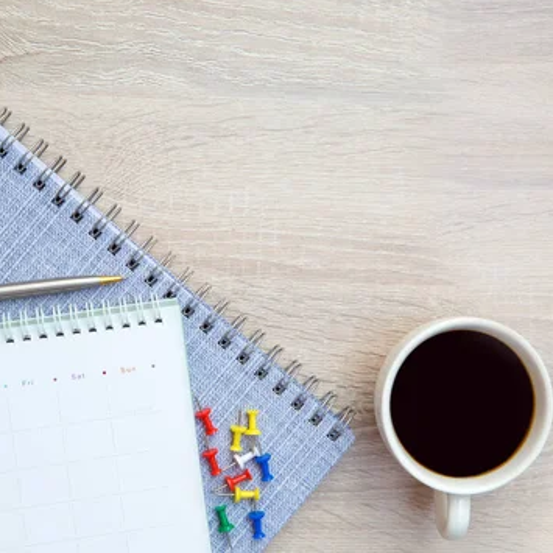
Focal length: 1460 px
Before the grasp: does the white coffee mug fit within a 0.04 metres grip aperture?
No.
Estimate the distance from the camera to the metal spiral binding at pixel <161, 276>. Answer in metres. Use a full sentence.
Seen from the camera, the metal spiral binding at pixel <161, 276> lies at a depth of 0.752 metres.
